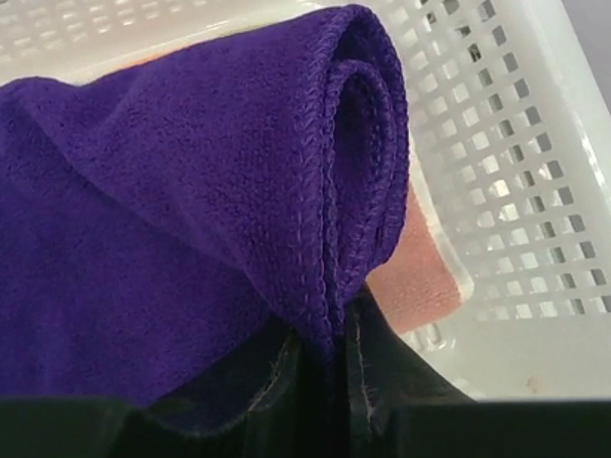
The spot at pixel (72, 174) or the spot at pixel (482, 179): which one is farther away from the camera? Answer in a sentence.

Of the spot at pixel (72, 174) and the spot at pixel (482, 179), the one sitting further away is the spot at pixel (482, 179).

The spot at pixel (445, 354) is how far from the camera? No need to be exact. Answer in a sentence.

From the look of it, the spot at pixel (445, 354) is 11 inches from the camera.

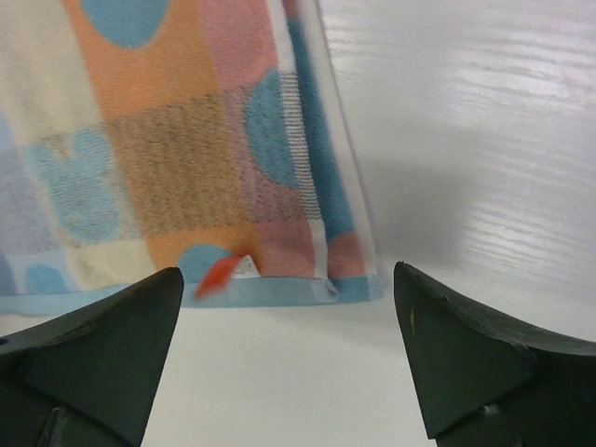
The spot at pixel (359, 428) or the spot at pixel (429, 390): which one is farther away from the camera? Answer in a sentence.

Of the spot at pixel (359, 428) and the spot at pixel (429, 390), the one sitting further away is the spot at pixel (359, 428).

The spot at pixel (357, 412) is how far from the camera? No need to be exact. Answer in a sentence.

From the look of it, the spot at pixel (357, 412) is 8 inches from the camera.

